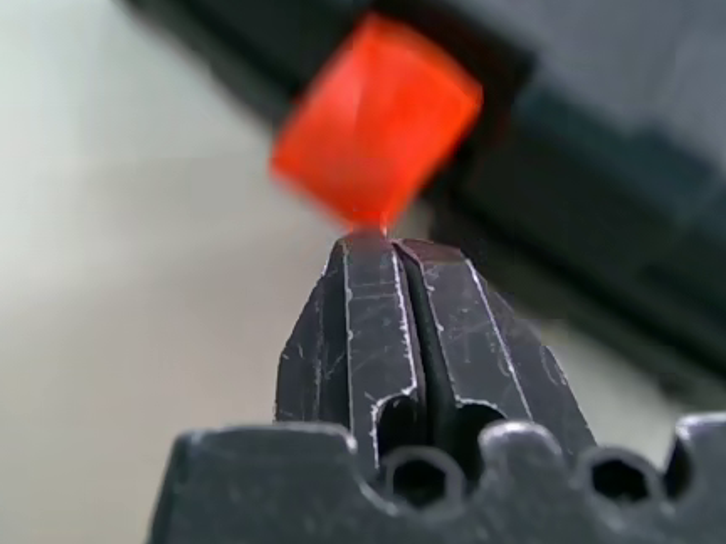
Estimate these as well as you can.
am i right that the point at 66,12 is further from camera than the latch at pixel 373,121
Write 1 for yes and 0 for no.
1
